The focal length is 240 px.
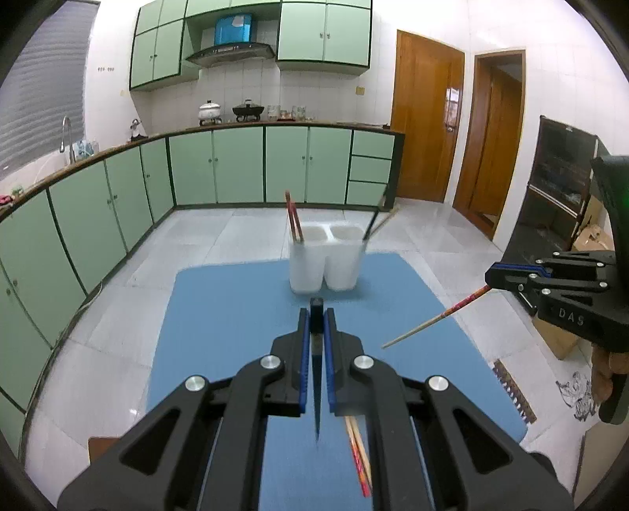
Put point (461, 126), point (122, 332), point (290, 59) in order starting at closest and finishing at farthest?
point (122, 332) < point (290, 59) < point (461, 126)

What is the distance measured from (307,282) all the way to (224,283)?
0.598ft

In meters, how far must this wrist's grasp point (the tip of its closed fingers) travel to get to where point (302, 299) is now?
0.348

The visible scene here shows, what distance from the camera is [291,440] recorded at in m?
0.245

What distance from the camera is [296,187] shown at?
2.070 m

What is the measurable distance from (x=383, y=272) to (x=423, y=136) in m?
2.478

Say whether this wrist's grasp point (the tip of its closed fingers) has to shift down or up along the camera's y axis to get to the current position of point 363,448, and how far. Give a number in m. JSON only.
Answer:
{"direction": "down", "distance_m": 0.206}

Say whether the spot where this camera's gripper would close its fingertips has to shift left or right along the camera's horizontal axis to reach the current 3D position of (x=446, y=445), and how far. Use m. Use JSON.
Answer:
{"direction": "right", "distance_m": 0.033}

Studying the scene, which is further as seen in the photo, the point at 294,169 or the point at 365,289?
the point at 294,169

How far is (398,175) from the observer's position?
2024 millimetres

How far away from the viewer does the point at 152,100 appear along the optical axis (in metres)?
1.845

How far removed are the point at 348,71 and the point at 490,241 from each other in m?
2.152

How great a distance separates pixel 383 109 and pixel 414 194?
1.090m

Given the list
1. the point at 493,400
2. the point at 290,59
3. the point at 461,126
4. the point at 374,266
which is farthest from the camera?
the point at 461,126

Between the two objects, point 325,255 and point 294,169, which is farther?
point 294,169

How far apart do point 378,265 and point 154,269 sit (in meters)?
1.385

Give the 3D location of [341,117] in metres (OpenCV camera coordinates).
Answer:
(0.260, -1.452, 2.195)

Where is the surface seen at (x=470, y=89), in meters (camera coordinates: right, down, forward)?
(1.777, -1.944, 1.830)

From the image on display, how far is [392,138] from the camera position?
1.833m

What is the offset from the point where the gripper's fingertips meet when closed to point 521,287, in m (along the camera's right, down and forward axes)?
(0.156, -0.012, 0.003)

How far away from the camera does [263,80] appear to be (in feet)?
6.322

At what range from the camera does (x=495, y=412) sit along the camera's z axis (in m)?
0.249

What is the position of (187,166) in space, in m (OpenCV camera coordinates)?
(-1.183, -0.836, 1.878)

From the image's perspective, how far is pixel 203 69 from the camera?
176.8 cm

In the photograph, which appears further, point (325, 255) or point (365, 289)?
point (365, 289)

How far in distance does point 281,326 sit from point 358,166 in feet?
6.115

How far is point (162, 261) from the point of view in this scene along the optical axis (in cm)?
137.2
